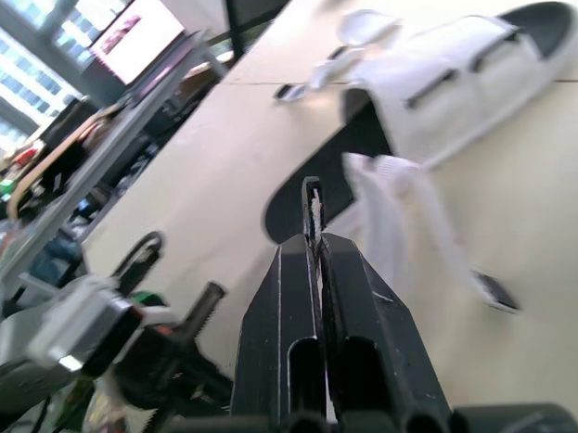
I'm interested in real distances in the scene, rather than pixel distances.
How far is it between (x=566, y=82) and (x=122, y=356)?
280mm

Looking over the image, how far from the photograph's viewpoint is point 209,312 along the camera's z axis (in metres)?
0.213

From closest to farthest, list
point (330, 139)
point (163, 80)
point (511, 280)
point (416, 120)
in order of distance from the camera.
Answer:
1. point (511, 280)
2. point (416, 120)
3. point (330, 139)
4. point (163, 80)

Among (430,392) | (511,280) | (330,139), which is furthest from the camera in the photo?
(330,139)

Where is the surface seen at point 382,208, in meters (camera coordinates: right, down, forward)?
(0.040, -0.003, 0.153)

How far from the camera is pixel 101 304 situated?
17.7 cm

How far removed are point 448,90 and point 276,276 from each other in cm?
18.7

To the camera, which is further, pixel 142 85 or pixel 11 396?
pixel 142 85

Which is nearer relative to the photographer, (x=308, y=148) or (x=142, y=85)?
(x=308, y=148)

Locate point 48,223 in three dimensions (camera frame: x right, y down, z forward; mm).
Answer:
(-728, 23, 1093)

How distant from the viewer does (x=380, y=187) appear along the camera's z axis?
15.3 centimetres

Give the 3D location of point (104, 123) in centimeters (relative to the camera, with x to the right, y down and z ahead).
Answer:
(-69.5, -34.9, 136.3)

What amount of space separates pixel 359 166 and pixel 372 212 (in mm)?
22

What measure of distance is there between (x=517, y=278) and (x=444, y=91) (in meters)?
0.115

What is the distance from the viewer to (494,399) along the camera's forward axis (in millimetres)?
138

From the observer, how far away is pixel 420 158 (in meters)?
0.226

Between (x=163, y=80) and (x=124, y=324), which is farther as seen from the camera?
(x=163, y=80)

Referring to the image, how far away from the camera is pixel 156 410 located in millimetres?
201

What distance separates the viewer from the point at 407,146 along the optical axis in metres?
0.226

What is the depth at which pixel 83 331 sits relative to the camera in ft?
0.565

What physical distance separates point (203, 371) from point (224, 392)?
0.020 m

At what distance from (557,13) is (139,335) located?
31.2 cm

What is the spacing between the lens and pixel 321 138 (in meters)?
0.327
